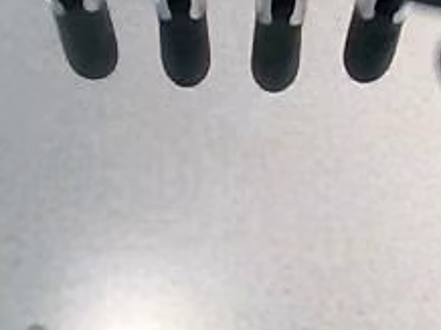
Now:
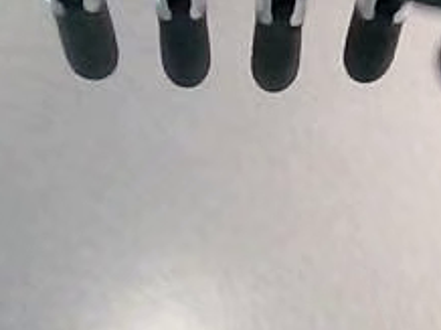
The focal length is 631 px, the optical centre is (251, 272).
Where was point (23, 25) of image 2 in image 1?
out of view
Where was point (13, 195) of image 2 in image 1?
out of view
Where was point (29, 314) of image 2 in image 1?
out of view
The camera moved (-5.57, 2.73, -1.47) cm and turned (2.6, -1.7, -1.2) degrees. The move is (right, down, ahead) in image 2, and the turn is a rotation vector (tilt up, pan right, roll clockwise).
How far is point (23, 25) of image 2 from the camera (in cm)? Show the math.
Match in image 1: out of view, so can't triangulate
Estimated depth ≈ 54.5 cm
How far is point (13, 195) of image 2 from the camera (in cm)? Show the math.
Match in image 1: out of view, so can't triangulate
Estimated depth ≈ 49.9 cm
